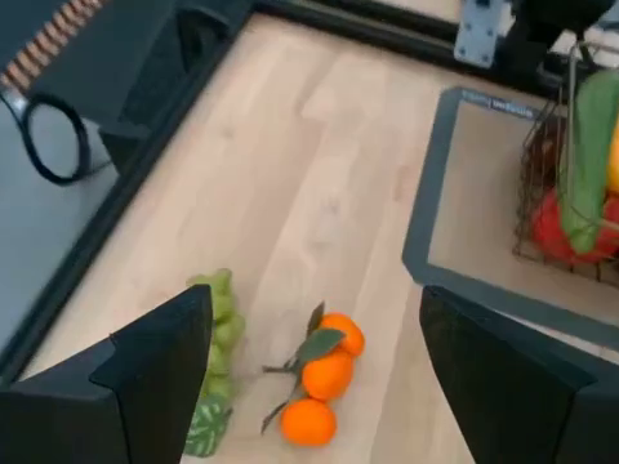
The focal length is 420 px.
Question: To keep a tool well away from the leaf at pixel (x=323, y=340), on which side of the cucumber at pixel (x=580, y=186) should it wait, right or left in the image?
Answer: right

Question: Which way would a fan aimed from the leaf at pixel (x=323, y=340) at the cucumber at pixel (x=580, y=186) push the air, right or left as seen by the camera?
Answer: right

